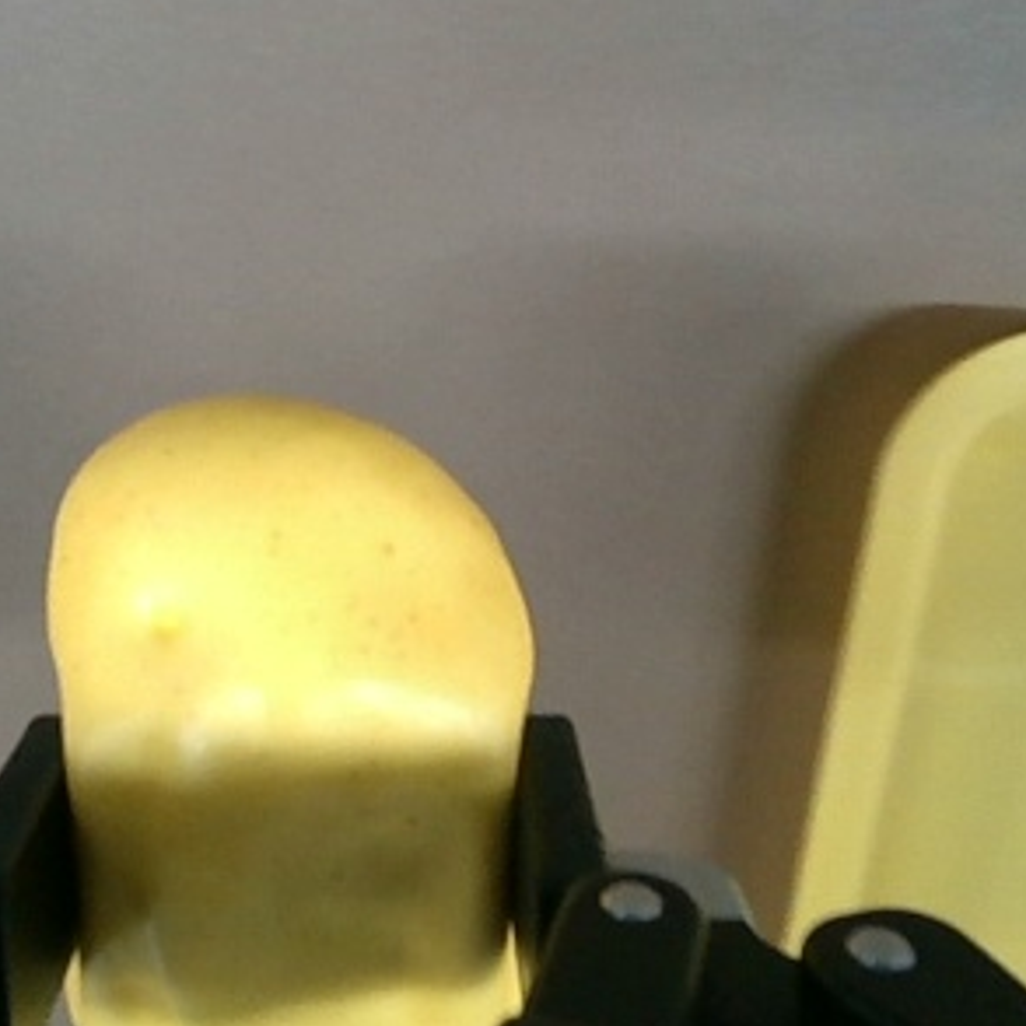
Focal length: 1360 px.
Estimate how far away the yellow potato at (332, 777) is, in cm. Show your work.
Real span ~ 4.6 cm
Opposite edges: (68, 777), (513, 777)
Span in pixels = 513 - 68 = 445 px
Distance from the camera = focal length * real span / span in pixels = 1360 * 4.6 / 445 = 14.1 cm
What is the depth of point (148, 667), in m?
0.134
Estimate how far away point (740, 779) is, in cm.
33.2
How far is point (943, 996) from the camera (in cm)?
10.1
